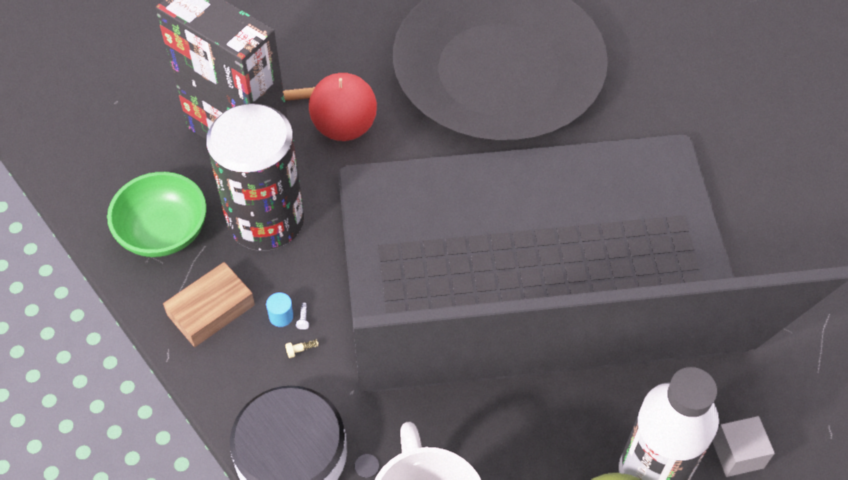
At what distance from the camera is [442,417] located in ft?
2.90

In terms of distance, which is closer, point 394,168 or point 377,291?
point 377,291

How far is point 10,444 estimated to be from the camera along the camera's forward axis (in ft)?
5.94

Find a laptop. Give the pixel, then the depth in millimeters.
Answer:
[549,250], 950 millimeters

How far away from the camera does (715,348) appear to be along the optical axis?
886 mm

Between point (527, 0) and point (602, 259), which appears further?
point (527, 0)

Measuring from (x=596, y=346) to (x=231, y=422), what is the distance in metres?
0.29

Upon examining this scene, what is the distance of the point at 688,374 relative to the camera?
0.74 m

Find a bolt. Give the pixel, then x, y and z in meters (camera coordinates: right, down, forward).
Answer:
(299,347), at (-0.099, 0.086, 0.905)

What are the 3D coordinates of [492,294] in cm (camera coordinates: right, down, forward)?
(5.6, 4.5, 92.7)

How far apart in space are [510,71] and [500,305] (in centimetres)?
41.2

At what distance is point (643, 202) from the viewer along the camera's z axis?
3.209ft

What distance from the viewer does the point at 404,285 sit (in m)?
0.93

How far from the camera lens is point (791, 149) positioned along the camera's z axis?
1025mm

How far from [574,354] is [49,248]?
4.589 feet

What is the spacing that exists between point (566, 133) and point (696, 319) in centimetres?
29.8

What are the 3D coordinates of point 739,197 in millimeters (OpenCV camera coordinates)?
(277, -37, 996)

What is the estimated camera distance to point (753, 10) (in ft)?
3.66
